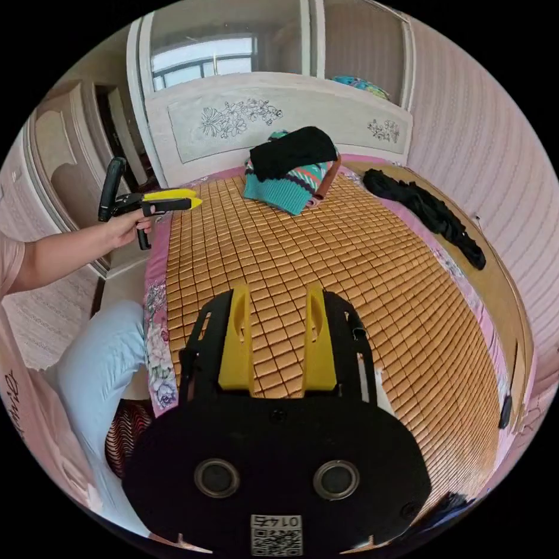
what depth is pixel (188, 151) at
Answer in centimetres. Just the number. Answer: 55.8
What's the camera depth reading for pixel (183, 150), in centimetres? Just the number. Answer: 54.5
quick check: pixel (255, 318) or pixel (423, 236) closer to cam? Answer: pixel (255, 318)
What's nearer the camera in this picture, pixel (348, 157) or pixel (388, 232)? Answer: pixel (388, 232)
